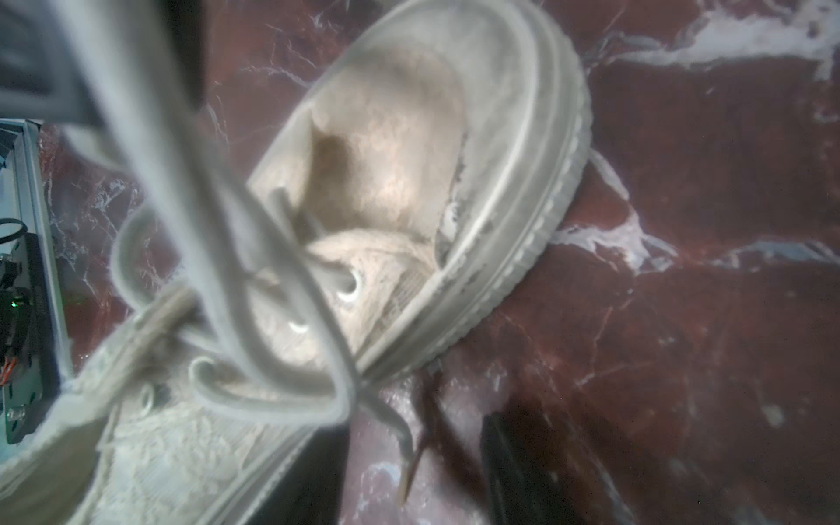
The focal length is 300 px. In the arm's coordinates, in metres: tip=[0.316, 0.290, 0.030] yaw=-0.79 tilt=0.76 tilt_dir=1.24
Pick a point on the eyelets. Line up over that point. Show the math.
Eyelets: pixel (347, 292)
Where the gripper would land: (435, 410)
Offset right in the picture ≈ -0.008 m
Offset up in the picture ≈ 0.039 m
Picture right, in the arm's axes = (cos(yaw), sin(yaw)) = (cos(-0.79), sin(-0.79)) = (0.704, -0.710)
Picture up, in the arm's axes = (-sin(yaw), cos(yaw)) = (0.710, 0.704)
Move = offset right × picture right + offset up × picture up = -0.008 × (0.704, -0.710) + 0.039 × (0.710, 0.704) = (0.022, 0.033) m
Target = tip + move = (0.316, 0.290) + (0.022, 0.033) = (0.338, 0.323) m
Length of the move = √(0.022² + 0.033²) = 0.040 m
Already lined up (within 0.02 m)? 0.040 ≥ 0.02, so no
